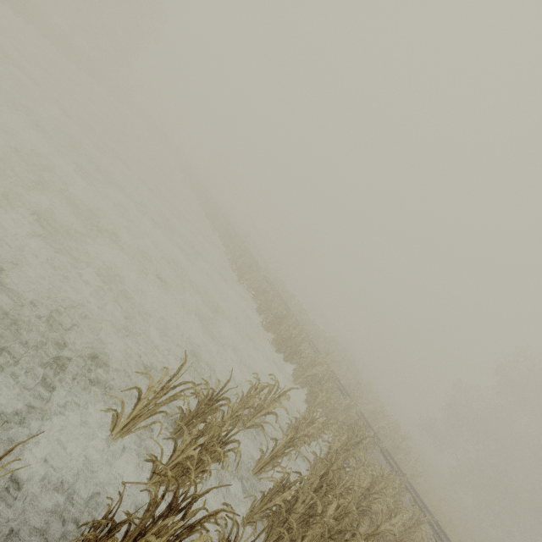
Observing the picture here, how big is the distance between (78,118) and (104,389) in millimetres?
19220

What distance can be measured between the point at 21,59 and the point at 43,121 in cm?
836

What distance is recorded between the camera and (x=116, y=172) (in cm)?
1544

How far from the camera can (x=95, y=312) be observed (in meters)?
5.95

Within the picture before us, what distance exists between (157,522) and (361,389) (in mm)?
19256

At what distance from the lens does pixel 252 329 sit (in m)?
14.6

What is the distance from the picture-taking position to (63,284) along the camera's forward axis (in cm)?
581

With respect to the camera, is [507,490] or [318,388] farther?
[507,490]

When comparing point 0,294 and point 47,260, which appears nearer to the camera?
point 0,294

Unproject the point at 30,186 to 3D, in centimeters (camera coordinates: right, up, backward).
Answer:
(-678, 237, -762)

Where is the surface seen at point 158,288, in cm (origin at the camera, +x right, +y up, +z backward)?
(-385, -60, -929)

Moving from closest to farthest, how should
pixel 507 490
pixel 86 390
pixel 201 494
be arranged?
pixel 201 494
pixel 86 390
pixel 507 490

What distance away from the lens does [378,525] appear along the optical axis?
179 inches

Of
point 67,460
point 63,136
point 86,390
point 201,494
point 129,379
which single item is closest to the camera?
point 201,494

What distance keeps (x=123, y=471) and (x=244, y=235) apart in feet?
110

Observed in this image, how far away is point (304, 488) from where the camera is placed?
5121 mm

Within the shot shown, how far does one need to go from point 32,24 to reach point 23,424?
108ft

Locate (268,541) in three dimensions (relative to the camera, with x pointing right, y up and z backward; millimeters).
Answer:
(-35, -4493, -4500)

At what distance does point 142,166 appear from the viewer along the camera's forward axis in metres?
22.8

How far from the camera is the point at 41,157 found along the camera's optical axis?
9414 mm

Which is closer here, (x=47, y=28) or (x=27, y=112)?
(x=27, y=112)
